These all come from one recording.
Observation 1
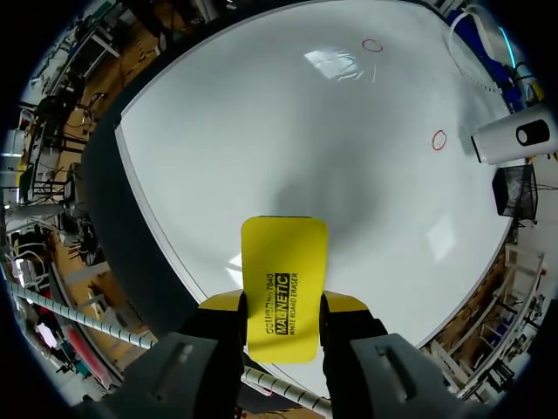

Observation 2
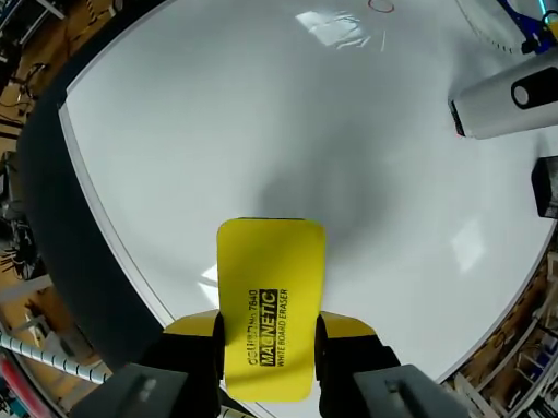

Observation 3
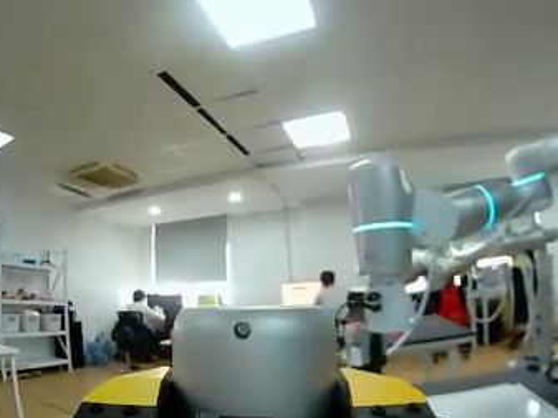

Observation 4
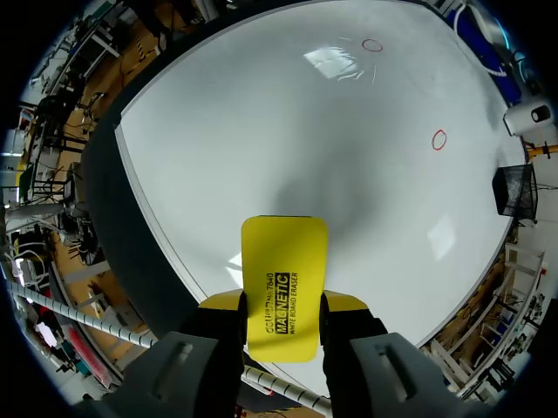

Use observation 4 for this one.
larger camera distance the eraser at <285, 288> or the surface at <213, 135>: the surface at <213, 135>
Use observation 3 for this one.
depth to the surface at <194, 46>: 2.190 m
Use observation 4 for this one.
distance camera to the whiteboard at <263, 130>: 0.169 m
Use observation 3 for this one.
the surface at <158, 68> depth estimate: 2.346 m
